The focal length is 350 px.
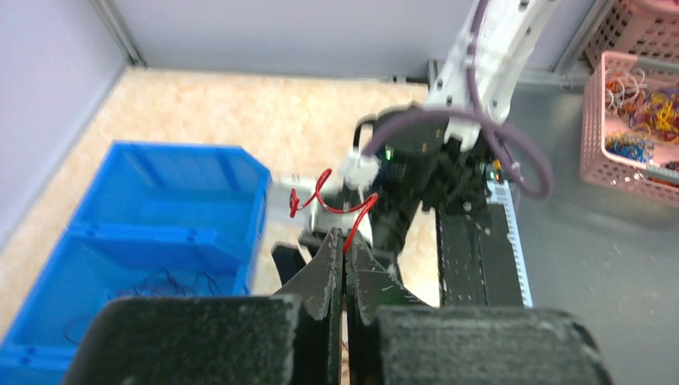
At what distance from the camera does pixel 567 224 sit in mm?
576

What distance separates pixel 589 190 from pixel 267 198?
1.865 ft

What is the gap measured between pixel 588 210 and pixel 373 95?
1.518 feet

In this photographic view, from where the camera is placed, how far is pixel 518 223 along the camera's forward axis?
1.902ft

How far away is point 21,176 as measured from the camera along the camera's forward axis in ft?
1.996

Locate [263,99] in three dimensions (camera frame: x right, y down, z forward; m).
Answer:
(-0.176, -0.201, 0.749)

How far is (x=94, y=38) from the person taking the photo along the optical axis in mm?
749

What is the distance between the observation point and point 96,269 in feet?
1.600

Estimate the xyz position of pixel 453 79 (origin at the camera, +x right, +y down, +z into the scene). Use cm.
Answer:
(10.2, -10.7, 32.5)

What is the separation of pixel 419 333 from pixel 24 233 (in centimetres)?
77.3

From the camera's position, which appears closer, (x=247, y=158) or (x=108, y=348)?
(x=108, y=348)

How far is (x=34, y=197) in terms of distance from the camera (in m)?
0.620

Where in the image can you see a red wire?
(318, 191)

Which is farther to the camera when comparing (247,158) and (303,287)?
(247,158)

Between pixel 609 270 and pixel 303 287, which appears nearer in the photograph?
pixel 303 287

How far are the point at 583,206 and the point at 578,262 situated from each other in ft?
0.367

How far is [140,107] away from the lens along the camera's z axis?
0.737 m

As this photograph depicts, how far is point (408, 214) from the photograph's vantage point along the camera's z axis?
321 mm
